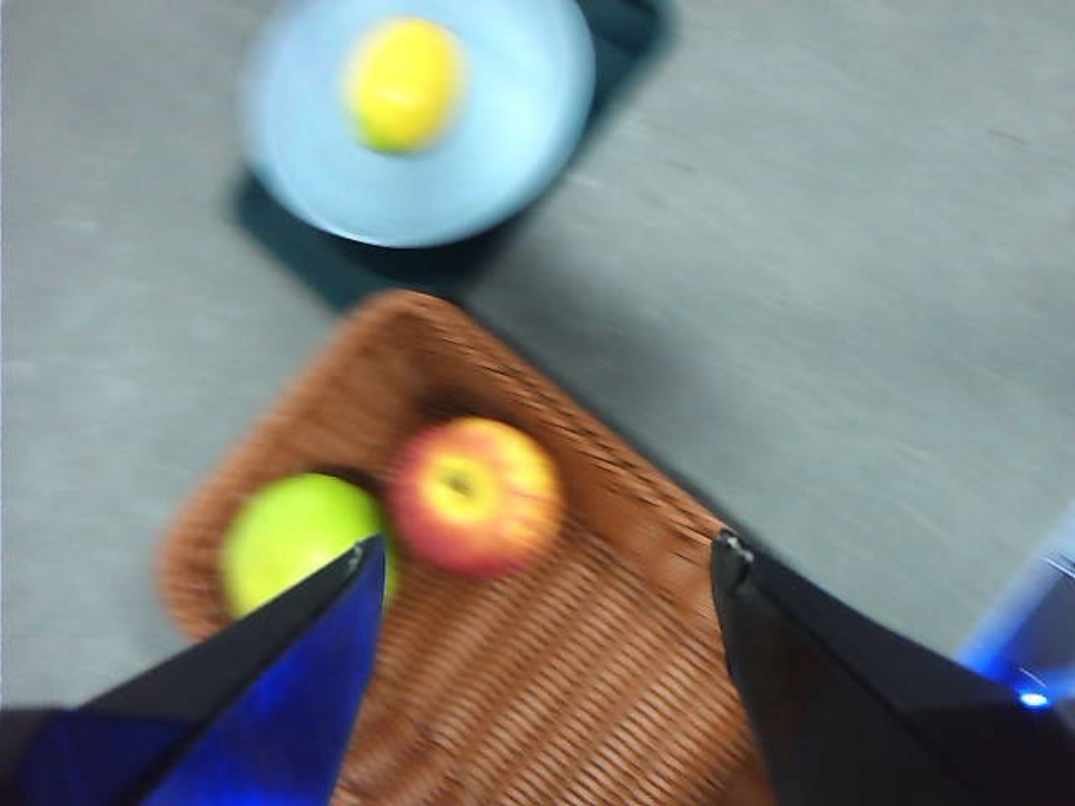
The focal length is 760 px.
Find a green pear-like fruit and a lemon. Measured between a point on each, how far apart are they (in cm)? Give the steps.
Green pear-like fruit: pixel (304, 519), depth ≈ 34.6 cm
Lemon: pixel (405, 74), depth ≈ 41.5 cm
Difference in the image plane ≈ 23.3 cm
Depth difference = 41.5 - 34.6 = 6.9 cm
Straight-line distance = √(difference in the image plane² + depth difference²) = √(23.3² + 6.9²) = 24.3 cm
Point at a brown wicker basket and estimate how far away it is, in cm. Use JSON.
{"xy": [565, 680], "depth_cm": 36.5}
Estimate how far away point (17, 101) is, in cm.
57.4
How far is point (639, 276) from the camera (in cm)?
42.2
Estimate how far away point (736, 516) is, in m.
0.38
